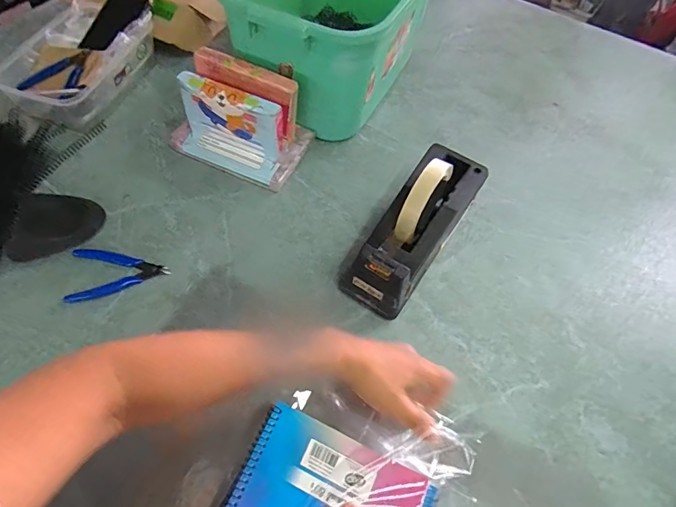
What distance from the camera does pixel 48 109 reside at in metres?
0.648

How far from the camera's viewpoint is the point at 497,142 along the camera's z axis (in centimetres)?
70.2

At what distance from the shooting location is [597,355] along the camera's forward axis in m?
0.520

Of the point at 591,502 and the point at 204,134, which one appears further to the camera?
the point at 204,134

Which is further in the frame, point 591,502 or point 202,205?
point 202,205

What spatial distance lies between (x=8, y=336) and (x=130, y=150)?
313mm

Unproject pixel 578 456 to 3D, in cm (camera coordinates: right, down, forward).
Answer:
(24.1, 20.6, 46.1)

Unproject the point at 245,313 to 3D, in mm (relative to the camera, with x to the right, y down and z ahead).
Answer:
(-113, 73, 512)

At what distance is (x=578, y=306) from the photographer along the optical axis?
1.796 ft

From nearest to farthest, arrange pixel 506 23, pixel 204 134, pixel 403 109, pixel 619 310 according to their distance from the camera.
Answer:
pixel 619 310, pixel 204 134, pixel 403 109, pixel 506 23

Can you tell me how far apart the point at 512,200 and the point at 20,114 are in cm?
77.0

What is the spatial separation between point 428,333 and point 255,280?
21.7 centimetres

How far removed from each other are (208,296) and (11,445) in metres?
0.299

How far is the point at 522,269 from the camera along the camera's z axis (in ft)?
1.872

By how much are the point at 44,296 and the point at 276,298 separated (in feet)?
0.934

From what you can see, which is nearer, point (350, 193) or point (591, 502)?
point (591, 502)

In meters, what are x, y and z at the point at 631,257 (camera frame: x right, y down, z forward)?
(0.379, 0.006, 0.599)

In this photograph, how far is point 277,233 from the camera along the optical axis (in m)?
0.568

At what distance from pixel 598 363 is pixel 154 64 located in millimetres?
821

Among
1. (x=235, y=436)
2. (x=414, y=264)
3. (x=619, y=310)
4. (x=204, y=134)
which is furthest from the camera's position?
(x=204, y=134)

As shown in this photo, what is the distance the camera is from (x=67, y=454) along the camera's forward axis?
0.247m

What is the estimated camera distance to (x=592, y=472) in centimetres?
45.5

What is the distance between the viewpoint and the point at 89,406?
26.1cm
